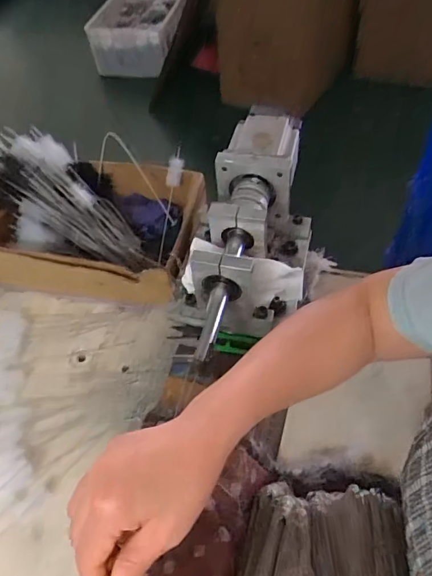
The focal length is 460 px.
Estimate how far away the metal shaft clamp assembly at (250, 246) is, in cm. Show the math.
Edge pixels: (270, 108), (239, 336)
Actual span ≈ 25.6 cm
Span in the image = √((270 − 239)² + (336 − 108)²) = 230 px
Depth = focal length × actual span / span in the image = 460 × 25.6 / 230 = 51.2 cm
